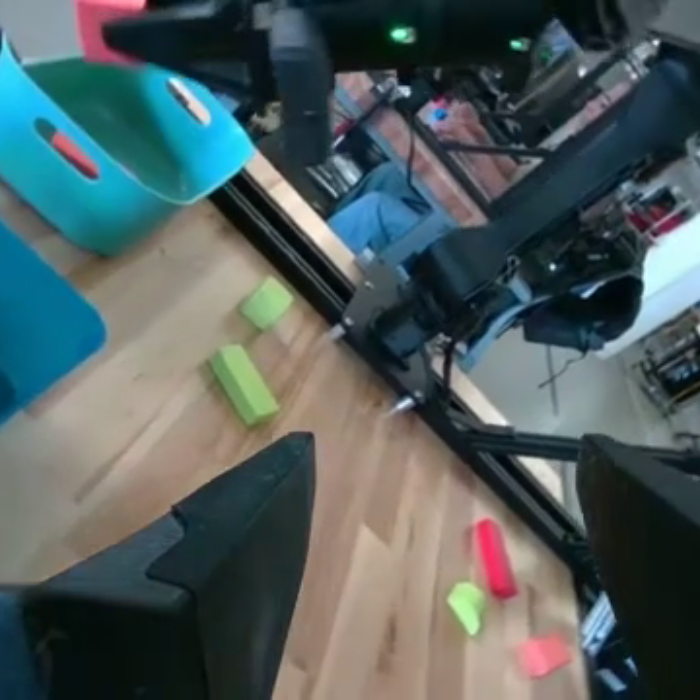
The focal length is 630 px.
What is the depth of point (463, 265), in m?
0.630
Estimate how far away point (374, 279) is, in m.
0.755
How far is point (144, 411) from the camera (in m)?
0.402
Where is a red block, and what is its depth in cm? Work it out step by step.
Location: (494, 557)
Endpoints: (484, 519), (505, 598)
Size in the image = √((505 − 484)² + (598 − 519)²) = 82 px
Real size ≈ 7.9 cm
Distance from the camera = focal length × real size ÷ size in the image = 630 × 7.9 ÷ 82 = 60.7 cm
